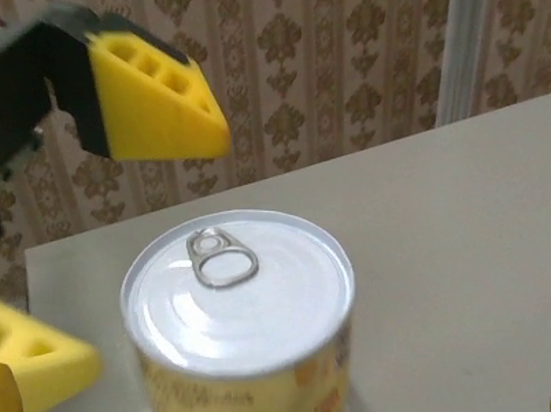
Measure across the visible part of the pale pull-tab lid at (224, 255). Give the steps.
Actual span ≈ 2.0 cm
Edges: (192, 265), (248, 248)
Span in pixels = √((248 - 192)² + (265 - 248)²) = 59 px
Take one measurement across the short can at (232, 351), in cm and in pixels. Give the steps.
Actual span ≈ 6.5 cm
Edges: (144, 378), (350, 317)
Span in pixels = √((350 - 144)² + (378 - 317)²) = 215 px
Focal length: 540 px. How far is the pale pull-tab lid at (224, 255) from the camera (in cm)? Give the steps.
Depth = focal length × actual span / span in pixels = 540 × 2.0 / 59 = 18.3 cm
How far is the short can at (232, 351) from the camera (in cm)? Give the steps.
Depth = focal length × actual span / span in pixels = 540 × 6.5 / 215 = 16.3 cm
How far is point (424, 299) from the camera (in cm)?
24.6
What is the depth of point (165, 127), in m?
0.214
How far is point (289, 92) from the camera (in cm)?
79.7
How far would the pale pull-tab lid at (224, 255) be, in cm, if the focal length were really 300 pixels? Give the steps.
Depth = focal length × actual span / span in pixels = 300 × 2.0 / 59 = 10.2 cm
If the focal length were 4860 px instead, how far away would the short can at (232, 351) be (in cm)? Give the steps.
Depth = focal length × actual span / span in pixels = 4860 × 6.5 / 215 = 146.9 cm
